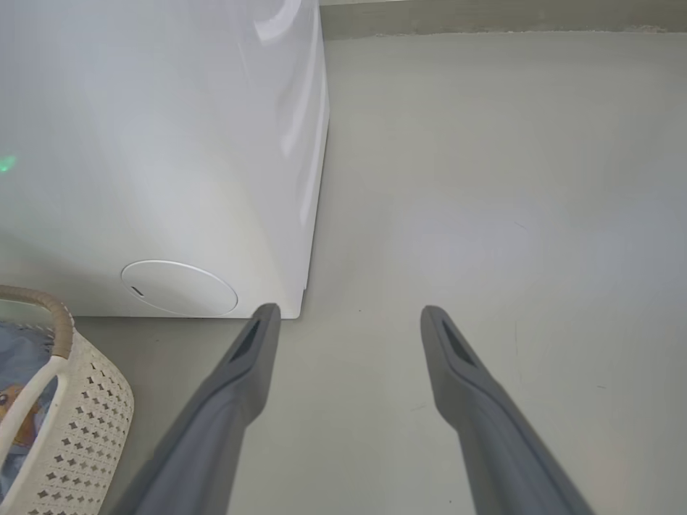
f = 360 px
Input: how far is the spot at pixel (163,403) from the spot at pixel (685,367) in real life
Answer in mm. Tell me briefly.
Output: Somewhere around 512 millimeters.
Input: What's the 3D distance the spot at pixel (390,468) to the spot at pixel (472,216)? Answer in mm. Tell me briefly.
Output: Straight line: 317 millimeters.
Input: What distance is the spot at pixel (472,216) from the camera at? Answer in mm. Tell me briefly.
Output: The depth is 478 millimeters.
